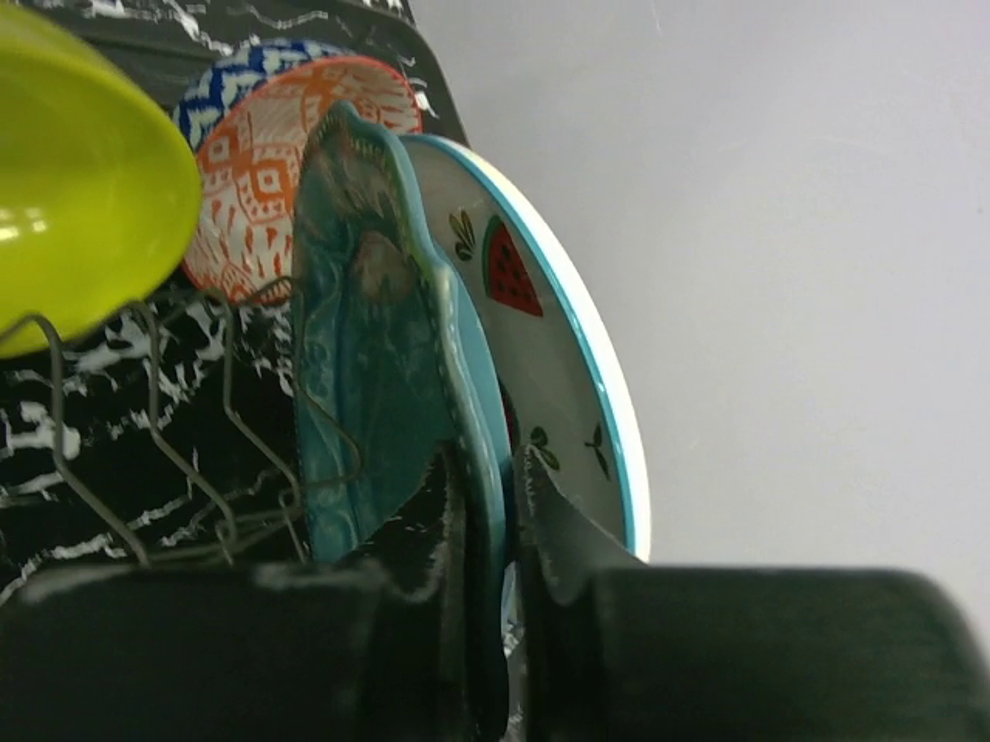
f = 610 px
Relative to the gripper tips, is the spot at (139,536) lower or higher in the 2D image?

lower

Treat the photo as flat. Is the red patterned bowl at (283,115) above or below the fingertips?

above

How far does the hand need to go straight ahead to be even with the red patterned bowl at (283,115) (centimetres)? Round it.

13

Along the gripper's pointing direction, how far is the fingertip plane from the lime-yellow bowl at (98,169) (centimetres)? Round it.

8

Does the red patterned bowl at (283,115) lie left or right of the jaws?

left

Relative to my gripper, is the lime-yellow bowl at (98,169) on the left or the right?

left

